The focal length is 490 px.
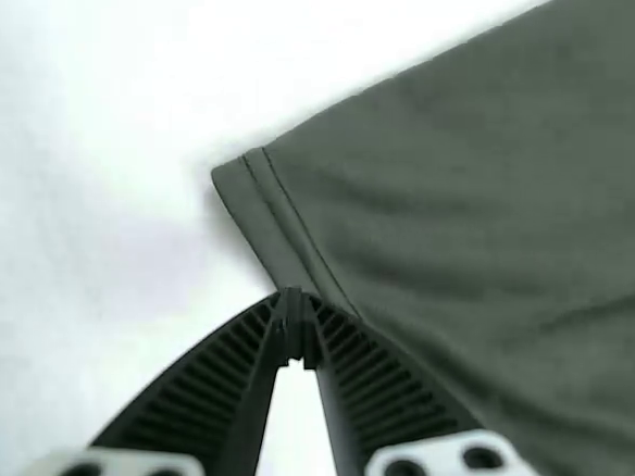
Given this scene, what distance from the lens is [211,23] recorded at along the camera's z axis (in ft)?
0.519

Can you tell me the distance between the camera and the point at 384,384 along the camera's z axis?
0.095 m

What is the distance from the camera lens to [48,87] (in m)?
0.168

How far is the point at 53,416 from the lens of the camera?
0.635ft

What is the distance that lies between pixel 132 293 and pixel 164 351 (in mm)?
24

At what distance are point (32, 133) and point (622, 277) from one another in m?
0.204

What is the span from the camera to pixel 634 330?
0.533ft

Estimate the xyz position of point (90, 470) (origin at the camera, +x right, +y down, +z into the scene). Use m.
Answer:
(-0.033, 0.034, 0.073)

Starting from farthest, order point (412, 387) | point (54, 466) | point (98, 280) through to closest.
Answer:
point (98, 280) > point (412, 387) > point (54, 466)

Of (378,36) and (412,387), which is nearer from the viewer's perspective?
(412,387)

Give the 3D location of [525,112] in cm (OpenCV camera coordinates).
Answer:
(6.6, -4.0, 15.4)

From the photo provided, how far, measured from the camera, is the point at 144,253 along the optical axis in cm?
17.7

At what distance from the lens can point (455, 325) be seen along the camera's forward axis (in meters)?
0.166

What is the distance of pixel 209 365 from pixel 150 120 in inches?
3.95

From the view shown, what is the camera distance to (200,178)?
0.169m

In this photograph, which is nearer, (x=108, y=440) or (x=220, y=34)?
(x=108, y=440)

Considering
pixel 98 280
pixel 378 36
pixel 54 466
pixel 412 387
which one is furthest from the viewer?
pixel 98 280

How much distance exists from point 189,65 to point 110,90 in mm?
29

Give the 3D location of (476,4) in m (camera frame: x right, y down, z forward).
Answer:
(0.049, -0.071, 0.149)

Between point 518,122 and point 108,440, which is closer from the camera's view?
point 108,440

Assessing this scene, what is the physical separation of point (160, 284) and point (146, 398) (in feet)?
0.305

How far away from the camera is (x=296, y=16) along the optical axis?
15.5 centimetres

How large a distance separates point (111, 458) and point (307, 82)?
0.122 metres
